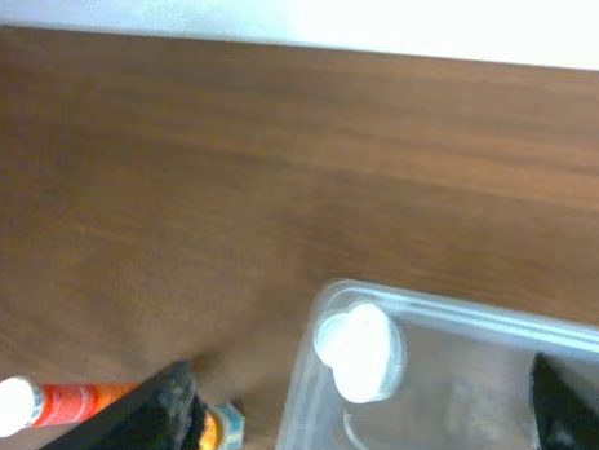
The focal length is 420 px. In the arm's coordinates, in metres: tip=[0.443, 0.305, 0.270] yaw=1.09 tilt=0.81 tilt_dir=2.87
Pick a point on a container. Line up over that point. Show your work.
Container: pixel (453, 419)
Going straight down, the gripper lands at: (416, 388)
Gap right in the image ~ 0.028 m
Gap up in the image ~ -0.024 m
Image right, in the arm's axes = (cos(yaw), sin(yaw)) = (cos(1.09), sin(1.09)) = (0.462, 0.887)
Image up, in the arm's axes = (-sin(yaw), cos(yaw)) = (-0.887, 0.462)
Move = gap right * image right + gap up * image up = 0.028 * (0.462, 0.887) + (-0.024) * (-0.887, 0.462) = (0.034, 0.014) m
Target = tip + move = (0.443, 0.305) + (0.034, 0.014) = (0.477, 0.319) m
Length of the move = sqrt(0.034**2 + 0.014**2) = 0.037 m
Lined up already (within 0.02 m)? 0.037 >= 0.02, so no
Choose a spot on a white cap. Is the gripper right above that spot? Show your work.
White cap: pixel (10, 401)
Going straight down, the gripper lands at: (416, 388)
Gap right in the image ~ -0.257 m
Gap up in the image ~ -0.012 m
Image right, in the arm's axes = (cos(yaw), sin(yaw)) = (cos(1.09), sin(1.09)) = (0.462, 0.887)
Image up, in the arm's axes = (-sin(yaw), cos(yaw)) = (-0.887, 0.462)
Move = gap right * image right + gap up * image up = -0.257 * (0.462, 0.887) + (-0.012) * (-0.887, 0.462) = (-0.108, -0.234) m
Target = tip + move = (0.443, 0.305) + (-0.108, -0.234) = (0.335, 0.071) m
Length of the move = sqrt((-0.108)**2 + (-0.234)**2) = 0.258 m
Lined up (within 0.02 m)? 0.258 >= 0.02, so no
